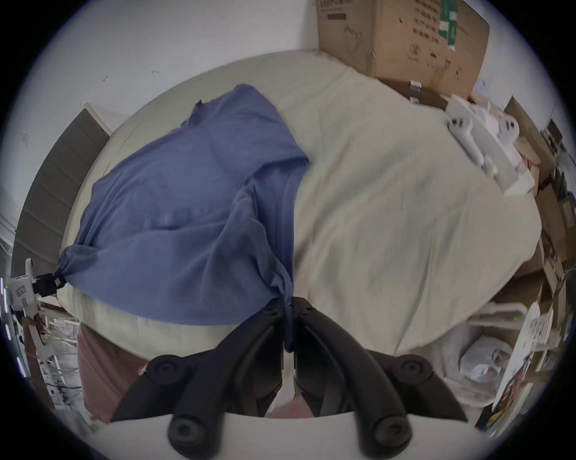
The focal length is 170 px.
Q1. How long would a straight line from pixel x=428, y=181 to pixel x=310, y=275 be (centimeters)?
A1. Somewhere around 20.1 centimeters.

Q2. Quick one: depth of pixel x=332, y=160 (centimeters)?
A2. The depth is 19.9 centimeters.

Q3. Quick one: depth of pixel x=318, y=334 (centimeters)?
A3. Estimated at 6.6 centimeters.

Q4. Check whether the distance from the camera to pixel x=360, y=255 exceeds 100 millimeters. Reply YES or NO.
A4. YES.

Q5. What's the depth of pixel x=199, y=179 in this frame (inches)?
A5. Its depth is about 8.4 inches.

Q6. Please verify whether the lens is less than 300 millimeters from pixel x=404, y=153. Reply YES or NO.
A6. YES.

